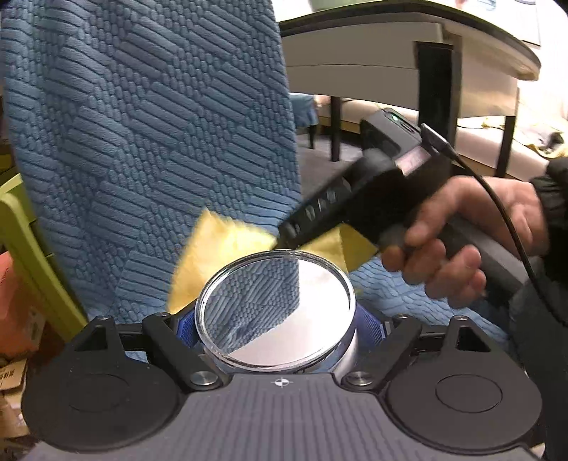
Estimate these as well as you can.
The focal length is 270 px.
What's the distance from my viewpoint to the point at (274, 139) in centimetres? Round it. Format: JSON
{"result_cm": 32}

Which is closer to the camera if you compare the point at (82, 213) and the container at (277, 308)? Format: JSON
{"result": "container at (277, 308)"}

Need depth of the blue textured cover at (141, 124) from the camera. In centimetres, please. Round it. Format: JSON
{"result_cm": 22}

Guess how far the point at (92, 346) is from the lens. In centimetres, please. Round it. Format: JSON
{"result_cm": 7}

